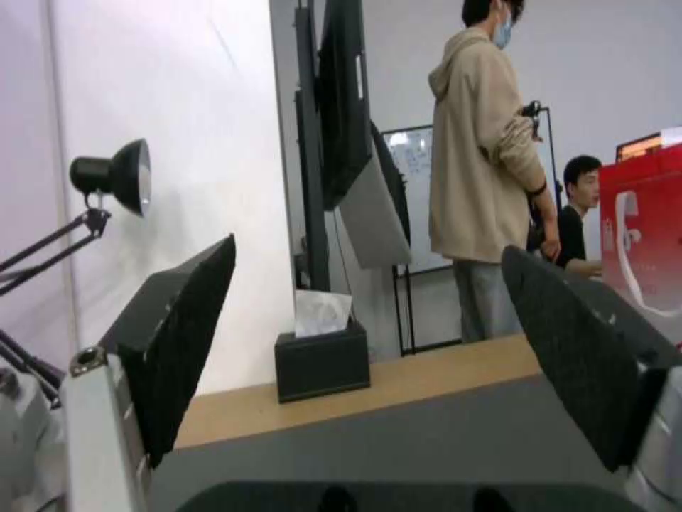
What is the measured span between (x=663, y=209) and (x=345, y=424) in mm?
506

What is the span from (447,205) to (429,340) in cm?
188.5

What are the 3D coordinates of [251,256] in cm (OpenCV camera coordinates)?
(-24.2, -0.1, 93.6)

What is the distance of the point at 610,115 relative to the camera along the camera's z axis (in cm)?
315.7

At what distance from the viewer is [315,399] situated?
722mm

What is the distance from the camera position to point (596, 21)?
10.273 feet

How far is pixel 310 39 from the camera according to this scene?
1.056 metres

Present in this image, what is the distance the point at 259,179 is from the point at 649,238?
0.803 m

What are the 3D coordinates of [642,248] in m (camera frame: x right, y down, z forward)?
(0.420, -0.008, 0.477)

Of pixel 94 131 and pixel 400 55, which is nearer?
pixel 94 131

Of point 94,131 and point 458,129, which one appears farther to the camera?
point 458,129

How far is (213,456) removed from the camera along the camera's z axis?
54.8 centimetres

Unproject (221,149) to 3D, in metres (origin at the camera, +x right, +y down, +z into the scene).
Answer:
(-0.319, -0.214, 0.924)

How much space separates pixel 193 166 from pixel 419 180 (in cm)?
235.8

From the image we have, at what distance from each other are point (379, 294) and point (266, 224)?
7.924 feet

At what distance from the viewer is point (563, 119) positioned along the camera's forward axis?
3.172m

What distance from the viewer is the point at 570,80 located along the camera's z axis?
3.154 metres

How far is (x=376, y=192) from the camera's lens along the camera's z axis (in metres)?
1.938

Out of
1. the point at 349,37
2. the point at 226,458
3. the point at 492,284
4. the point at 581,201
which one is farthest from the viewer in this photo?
the point at 581,201

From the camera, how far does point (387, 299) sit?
3.255 m

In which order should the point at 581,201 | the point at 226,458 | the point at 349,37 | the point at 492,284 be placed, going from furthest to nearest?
the point at 581,201, the point at 492,284, the point at 349,37, the point at 226,458

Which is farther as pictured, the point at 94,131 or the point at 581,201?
the point at 581,201

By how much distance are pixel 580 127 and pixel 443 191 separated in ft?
8.363
